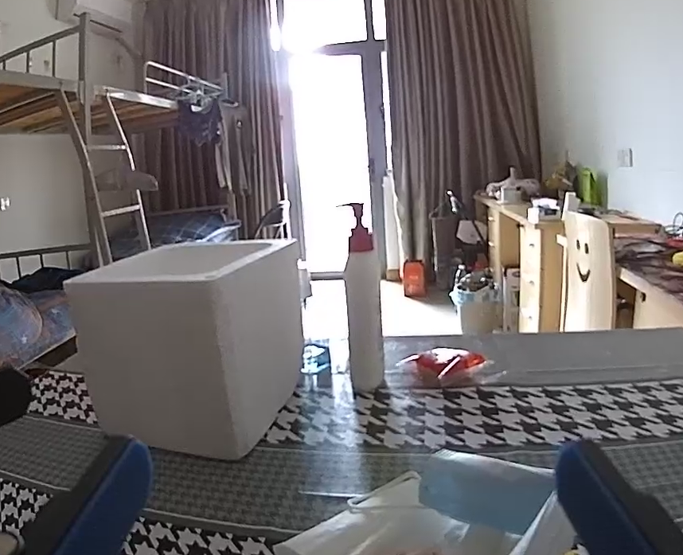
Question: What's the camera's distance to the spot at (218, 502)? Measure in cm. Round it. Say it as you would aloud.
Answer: Thirty-three centimetres.

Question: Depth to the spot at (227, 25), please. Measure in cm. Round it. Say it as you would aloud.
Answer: Three hundred seventy-four centimetres.

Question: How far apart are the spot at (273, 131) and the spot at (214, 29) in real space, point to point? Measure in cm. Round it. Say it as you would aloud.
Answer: One hundred eleven centimetres.

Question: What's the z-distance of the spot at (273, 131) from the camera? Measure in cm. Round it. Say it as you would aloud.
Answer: Three hundred eighty-six centimetres.

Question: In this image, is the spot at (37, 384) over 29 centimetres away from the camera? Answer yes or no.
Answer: Yes.

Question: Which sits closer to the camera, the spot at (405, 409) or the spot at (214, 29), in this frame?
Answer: The spot at (405, 409).

